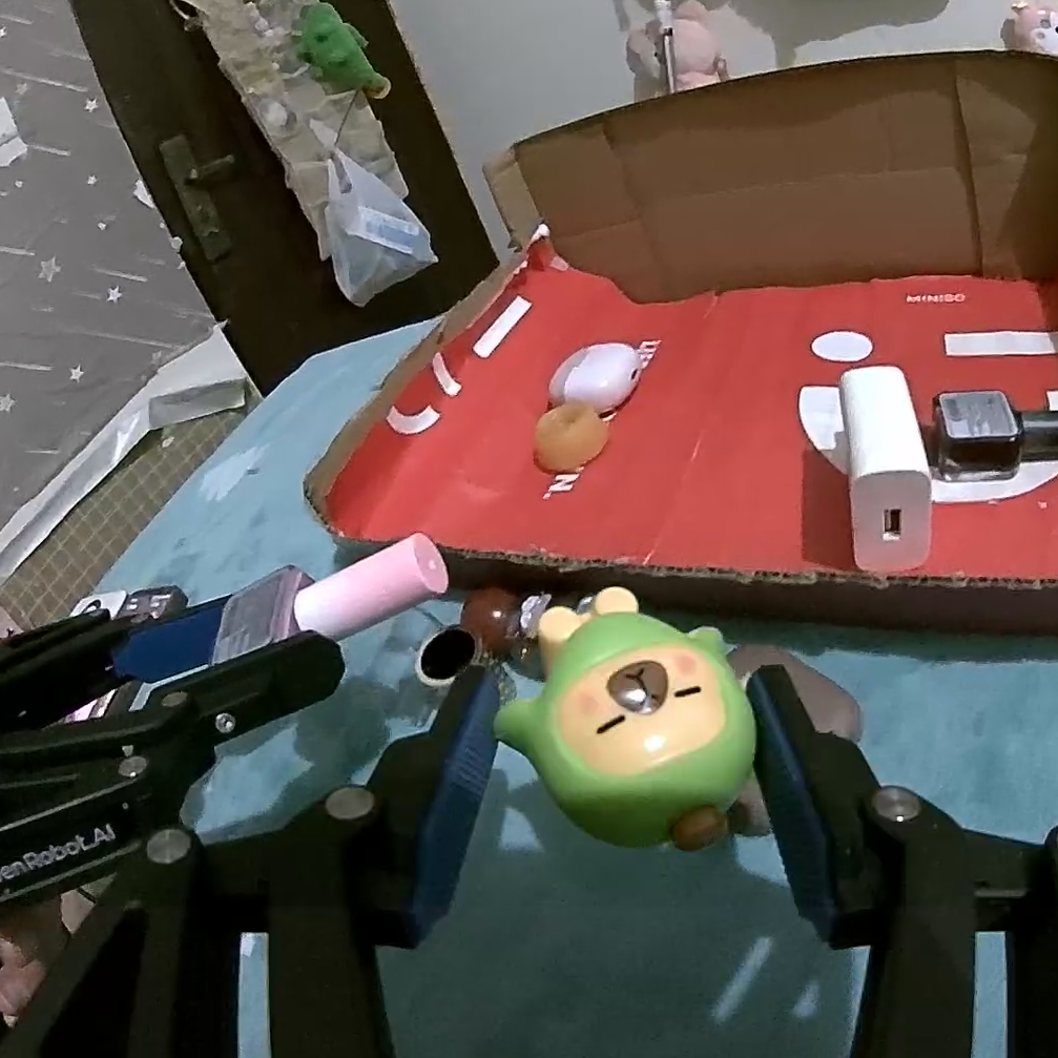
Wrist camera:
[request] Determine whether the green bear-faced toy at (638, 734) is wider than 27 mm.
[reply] Yep
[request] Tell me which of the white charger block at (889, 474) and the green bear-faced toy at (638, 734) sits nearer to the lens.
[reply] green bear-faced toy
